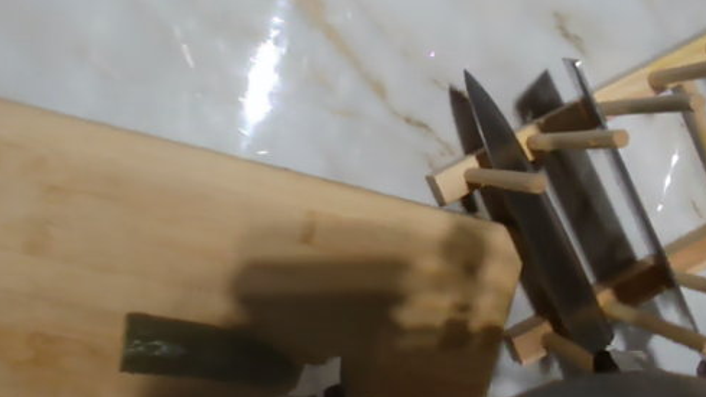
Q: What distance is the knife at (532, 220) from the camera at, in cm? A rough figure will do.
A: Approx. 38cm
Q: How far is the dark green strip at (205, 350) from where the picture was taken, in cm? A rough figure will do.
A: Approx. 35cm
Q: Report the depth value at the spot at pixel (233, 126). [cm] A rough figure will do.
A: Approx. 38cm
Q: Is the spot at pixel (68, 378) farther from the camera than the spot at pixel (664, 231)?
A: No
